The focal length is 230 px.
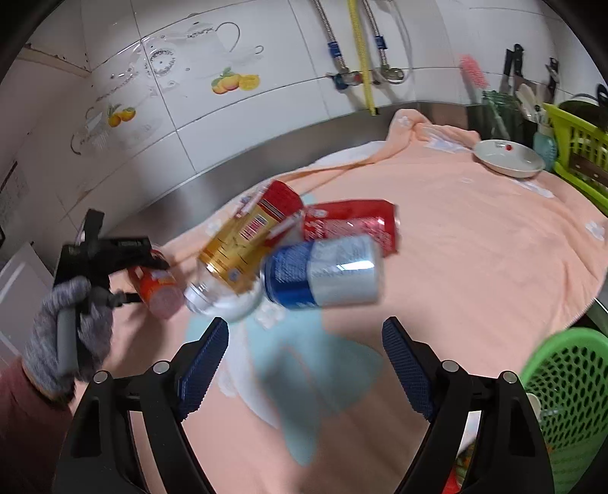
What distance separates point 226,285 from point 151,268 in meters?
0.13

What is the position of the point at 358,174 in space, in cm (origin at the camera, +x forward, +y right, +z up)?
(44.4, 11.2, 17.0)

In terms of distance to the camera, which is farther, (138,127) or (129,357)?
(138,127)

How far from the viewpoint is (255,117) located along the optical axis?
41.8 centimetres

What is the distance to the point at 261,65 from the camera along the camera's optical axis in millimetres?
357

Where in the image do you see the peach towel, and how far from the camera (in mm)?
[475, 247], 226 mm

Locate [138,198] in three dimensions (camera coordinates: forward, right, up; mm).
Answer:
(396, -349, 127)

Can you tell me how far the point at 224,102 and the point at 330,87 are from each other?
0.24 m

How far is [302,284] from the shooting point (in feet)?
0.67

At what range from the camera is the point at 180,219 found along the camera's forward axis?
439 mm

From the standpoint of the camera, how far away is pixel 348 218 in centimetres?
24.3

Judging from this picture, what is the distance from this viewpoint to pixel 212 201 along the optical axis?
45.3cm

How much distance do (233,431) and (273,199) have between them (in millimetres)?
250

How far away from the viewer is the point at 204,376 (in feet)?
0.26

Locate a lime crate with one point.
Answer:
(574,149)

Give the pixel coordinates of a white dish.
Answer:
(507, 158)

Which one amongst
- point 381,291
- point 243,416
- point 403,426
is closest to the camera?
point 403,426

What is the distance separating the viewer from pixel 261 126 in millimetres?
432

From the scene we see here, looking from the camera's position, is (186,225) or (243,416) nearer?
(243,416)

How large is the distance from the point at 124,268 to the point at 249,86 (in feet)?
1.34

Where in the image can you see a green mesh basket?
(566, 395)
